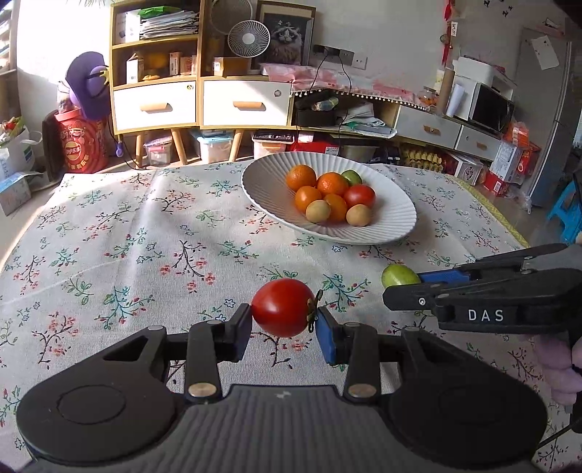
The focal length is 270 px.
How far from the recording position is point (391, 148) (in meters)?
1.180

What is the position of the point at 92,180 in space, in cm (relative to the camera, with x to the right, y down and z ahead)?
(-30.1, -10.8, 34.1)

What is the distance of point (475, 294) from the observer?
10.4 cm

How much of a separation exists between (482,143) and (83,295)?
1893 mm

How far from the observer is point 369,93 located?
101.3 cm

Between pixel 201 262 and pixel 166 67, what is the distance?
1104 millimetres

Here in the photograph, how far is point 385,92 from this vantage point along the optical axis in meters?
1.025

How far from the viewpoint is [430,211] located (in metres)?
0.359

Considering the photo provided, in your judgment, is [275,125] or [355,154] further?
[355,154]

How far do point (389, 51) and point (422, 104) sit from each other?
0.368 metres

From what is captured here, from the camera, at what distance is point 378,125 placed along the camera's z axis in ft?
3.605

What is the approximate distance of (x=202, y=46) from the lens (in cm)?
77.8

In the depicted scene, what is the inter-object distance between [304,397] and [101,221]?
0.307 metres

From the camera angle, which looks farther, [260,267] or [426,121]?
[426,121]

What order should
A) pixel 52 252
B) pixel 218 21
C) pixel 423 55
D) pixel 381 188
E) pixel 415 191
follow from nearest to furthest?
pixel 52 252 < pixel 381 188 < pixel 415 191 < pixel 218 21 < pixel 423 55

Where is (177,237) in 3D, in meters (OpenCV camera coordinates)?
(-0.105, -0.012, 0.257)

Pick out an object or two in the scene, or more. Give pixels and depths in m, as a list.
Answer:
- microwave [487,106]: 1.045 m
- floral cloth [146,237]: 0.251 m
- white ribbed plate [395,226]: 0.270 m
- red tomato [282,307]: 0.135 m
- red drum [82,146]: 0.899 m

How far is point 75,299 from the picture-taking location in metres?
0.187
